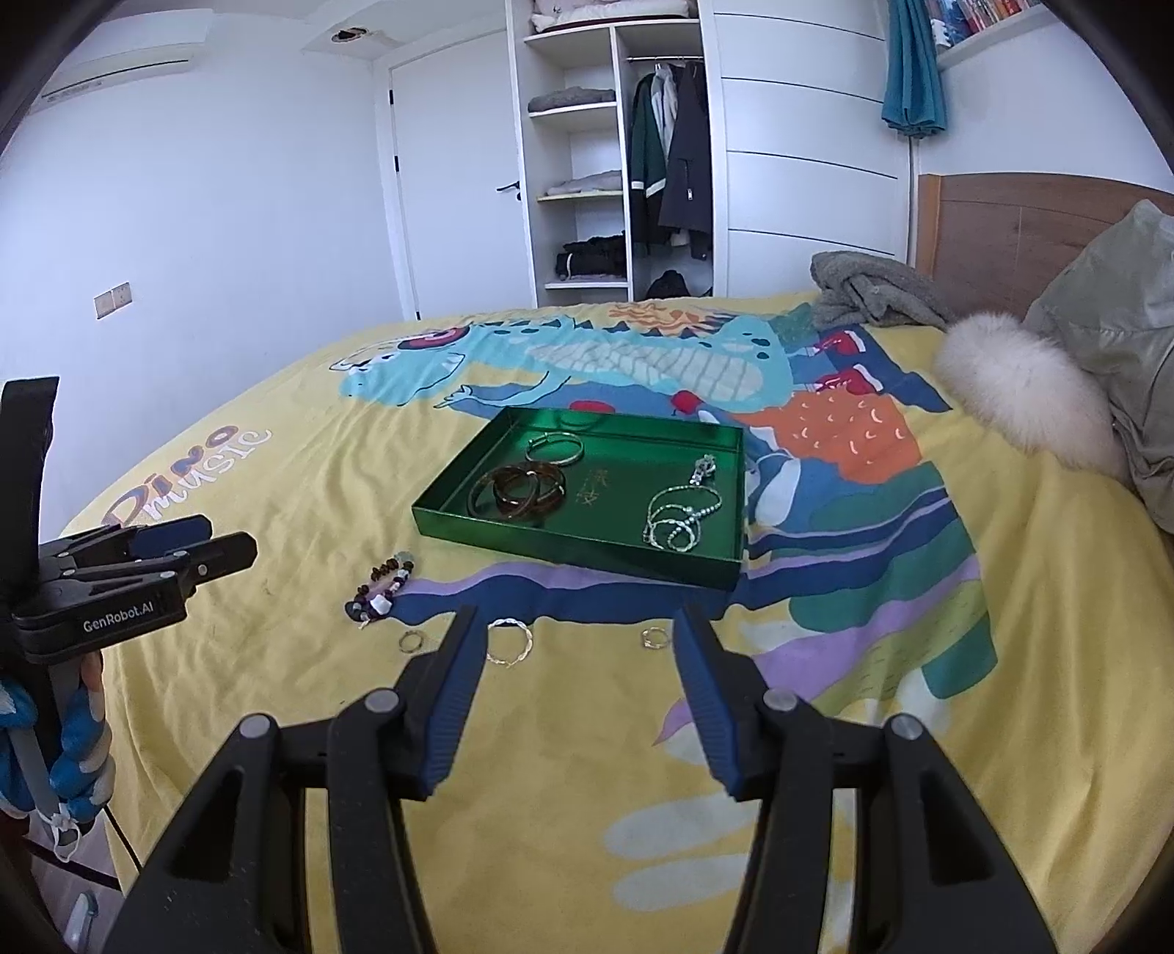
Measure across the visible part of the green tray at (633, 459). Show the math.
Actual span ≈ 31.1 cm
Opposite edges: (449, 463), (743, 510)
Apparent span = sqrt((743 - 449)^2 + (510 - 463)^2) = 298 px
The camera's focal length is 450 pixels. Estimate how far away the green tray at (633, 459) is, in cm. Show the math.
Depth = focal length * actual span / apparent span = 450 * 31.1 / 298 = 47.0 cm
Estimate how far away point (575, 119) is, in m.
1.381
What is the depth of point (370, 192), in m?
1.972
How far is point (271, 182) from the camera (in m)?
1.355
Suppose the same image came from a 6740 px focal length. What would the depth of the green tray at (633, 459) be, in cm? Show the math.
Depth = focal length * actual span / apparent span = 6740 * 31.1 / 298 = 703.4 cm
